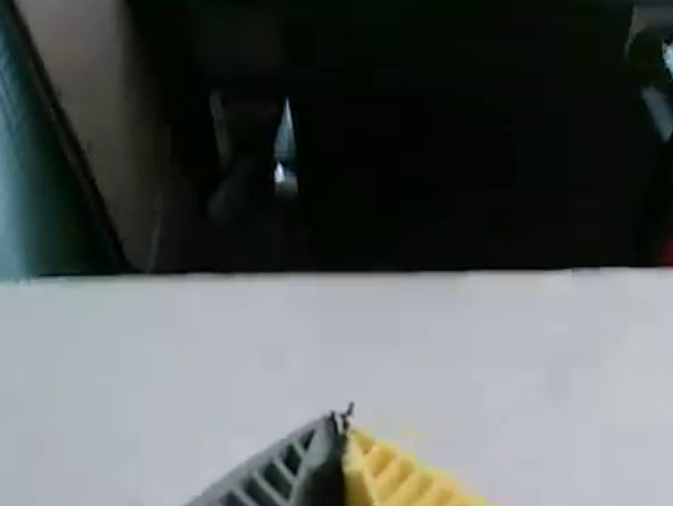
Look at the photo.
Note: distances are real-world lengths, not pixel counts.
Input: I'd like to know the distance between point x=16, y=478 and point x=615, y=118.
Output: 63.0cm.
Input: From the camera's point of view, how much farther is point x=438, y=9 than point x=16, y=478?
Output: 15.2cm.
Input: Give me the range from the camera to point x=319, y=252.
Output: 97.6cm.
Input: Please determine how far apart point x=64, y=195 and point x=228, y=453 are.
Output: 98.0cm.
Input: 30cm: is point x=228, y=453 farther than that from the camera? (yes/no)
Output: Yes.
Input: distance camera point x=64, y=195
Output: 139.5cm.
